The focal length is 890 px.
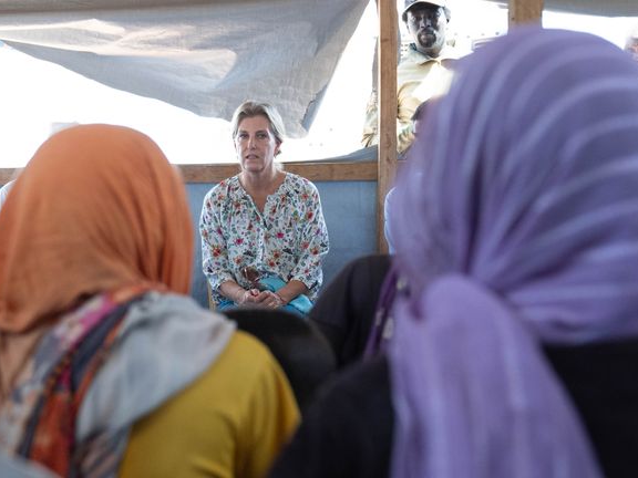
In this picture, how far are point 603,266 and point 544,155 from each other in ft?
0.39

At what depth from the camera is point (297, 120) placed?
4.34 meters

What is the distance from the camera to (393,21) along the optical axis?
402cm

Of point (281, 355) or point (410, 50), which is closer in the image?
point (281, 355)

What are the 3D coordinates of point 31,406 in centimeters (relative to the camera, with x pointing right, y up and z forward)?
(-35, -20, 108)

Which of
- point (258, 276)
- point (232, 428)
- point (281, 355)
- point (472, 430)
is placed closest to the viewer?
point (472, 430)

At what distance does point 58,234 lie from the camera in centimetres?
113

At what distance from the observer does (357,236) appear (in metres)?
4.19

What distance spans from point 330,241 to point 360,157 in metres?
0.42

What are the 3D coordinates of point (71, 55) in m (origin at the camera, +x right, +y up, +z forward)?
(-1.24, 0.92, 4.49)

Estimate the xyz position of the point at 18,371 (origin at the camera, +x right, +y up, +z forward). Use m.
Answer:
(-0.37, -0.16, 1.10)

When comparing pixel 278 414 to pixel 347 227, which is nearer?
pixel 278 414

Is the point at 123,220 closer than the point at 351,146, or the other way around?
the point at 123,220

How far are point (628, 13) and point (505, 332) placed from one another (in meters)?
3.76

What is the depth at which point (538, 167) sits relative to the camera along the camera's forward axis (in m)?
0.84

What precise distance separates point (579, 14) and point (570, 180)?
141 inches

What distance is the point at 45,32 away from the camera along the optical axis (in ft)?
14.6

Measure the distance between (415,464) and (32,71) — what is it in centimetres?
414

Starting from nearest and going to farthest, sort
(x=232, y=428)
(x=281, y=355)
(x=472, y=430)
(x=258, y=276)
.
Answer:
1. (x=472, y=430)
2. (x=232, y=428)
3. (x=281, y=355)
4. (x=258, y=276)

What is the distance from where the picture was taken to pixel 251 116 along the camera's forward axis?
383cm

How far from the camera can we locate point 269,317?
1.46m

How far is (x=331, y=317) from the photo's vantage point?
4.97 ft

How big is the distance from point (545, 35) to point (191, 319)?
561 mm
